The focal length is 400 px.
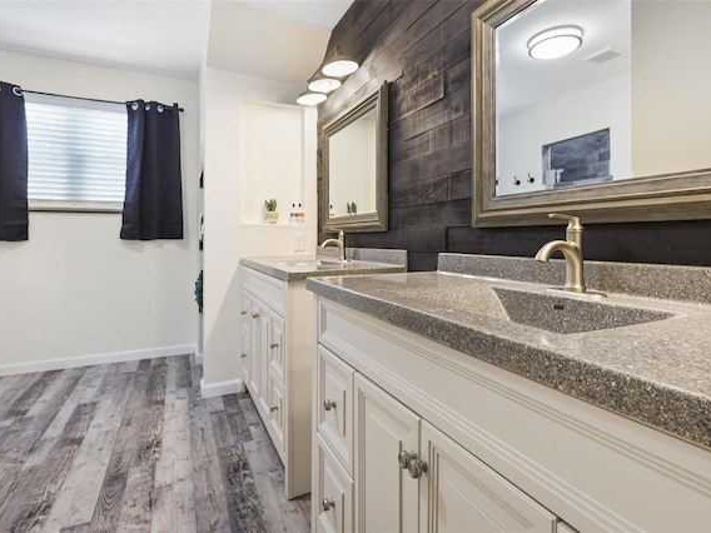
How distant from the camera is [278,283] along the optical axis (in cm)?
173

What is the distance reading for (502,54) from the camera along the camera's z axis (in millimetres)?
1230

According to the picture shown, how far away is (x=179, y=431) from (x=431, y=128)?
201 centimetres

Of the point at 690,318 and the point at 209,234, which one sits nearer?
the point at 690,318

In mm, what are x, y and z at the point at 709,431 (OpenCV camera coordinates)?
(286, 133, 311)

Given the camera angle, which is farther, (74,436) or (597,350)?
(74,436)

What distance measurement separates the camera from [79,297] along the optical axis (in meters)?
3.31

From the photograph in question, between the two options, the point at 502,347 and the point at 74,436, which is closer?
the point at 502,347

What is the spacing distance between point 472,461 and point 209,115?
2.66 m

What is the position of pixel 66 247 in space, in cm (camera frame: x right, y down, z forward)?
(-231, -16, 324)

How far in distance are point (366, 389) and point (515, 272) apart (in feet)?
1.92

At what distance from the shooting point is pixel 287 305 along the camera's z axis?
1.58 meters

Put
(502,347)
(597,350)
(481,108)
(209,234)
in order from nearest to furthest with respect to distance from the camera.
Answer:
1. (597,350)
2. (502,347)
3. (481,108)
4. (209,234)

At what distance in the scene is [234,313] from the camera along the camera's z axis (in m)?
2.75

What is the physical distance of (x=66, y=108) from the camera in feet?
10.5

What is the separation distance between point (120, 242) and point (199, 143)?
3.50 feet

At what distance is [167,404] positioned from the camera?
8.32 ft

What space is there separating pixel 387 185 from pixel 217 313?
5.02ft

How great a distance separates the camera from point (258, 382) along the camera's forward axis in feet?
7.13

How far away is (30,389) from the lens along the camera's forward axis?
2818 mm

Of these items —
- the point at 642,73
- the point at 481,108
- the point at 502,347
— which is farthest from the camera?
the point at 481,108

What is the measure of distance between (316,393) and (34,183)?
3.21m

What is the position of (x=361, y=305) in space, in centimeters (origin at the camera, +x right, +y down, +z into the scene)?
(1, 9, 93)
